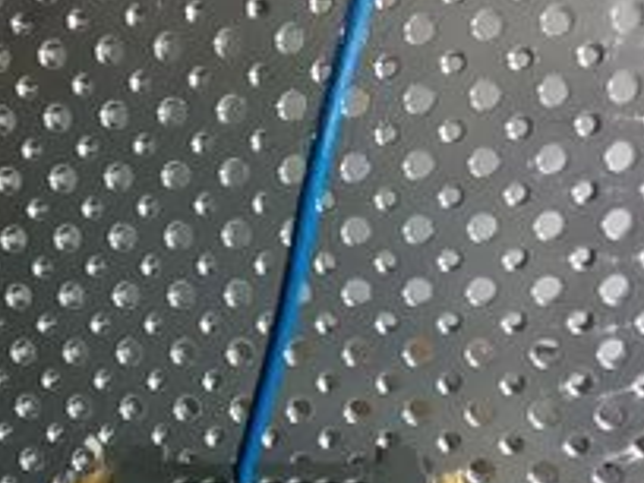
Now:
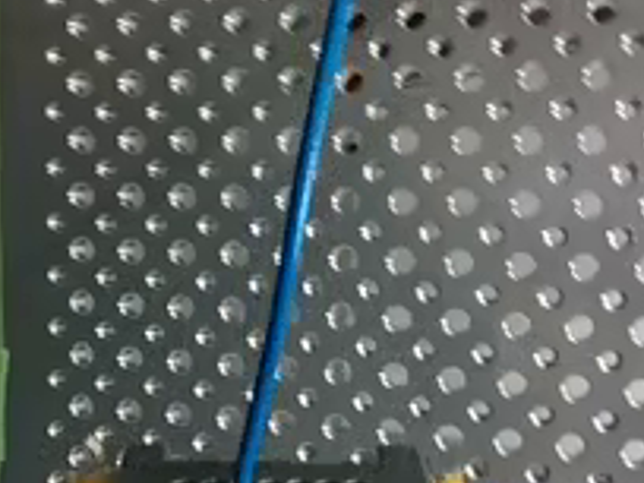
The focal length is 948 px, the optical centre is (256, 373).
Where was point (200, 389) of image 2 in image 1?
[92, 267]
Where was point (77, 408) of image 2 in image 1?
out of view
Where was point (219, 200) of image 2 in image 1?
[92, 54]
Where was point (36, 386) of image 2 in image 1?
out of view
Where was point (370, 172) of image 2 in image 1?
[253, 8]
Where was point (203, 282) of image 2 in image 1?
[84, 148]
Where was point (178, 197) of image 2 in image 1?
[48, 54]
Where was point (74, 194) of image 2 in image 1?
out of view
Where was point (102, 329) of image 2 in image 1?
out of view
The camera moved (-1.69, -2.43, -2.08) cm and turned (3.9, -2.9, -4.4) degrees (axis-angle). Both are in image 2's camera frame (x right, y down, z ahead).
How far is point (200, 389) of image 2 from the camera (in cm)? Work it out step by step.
In image 1: (92, 267)
Lens distortion: small
Corrected for the turn = (92, 267) rotated by (-3.9, 2.9, 4.4) degrees = (148, 322)
Disparity in y = 322 - 389 = -67 px
Pixels from centre = 322 - 373 = -51 px
Depth = (focal length * move down - pixels from centre * move ahead) / disparity = (948 * (-2.43) - (-51) * (-2.08)) / (-67) = (-2303.64 - 106.08) / (-67) = -2409.72 / (-67) = 36.0 cm
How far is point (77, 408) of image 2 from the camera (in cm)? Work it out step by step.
In image 1: out of view, so can't triangulate
Depth: about 36.9 cm
